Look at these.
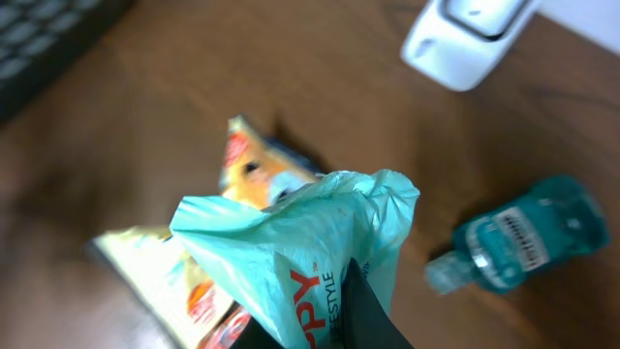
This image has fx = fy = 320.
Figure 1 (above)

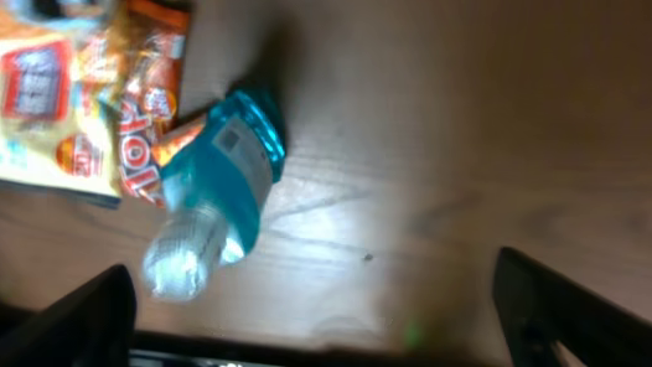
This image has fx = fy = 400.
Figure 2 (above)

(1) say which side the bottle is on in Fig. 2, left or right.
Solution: Left.
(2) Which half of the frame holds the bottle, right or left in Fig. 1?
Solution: Right.
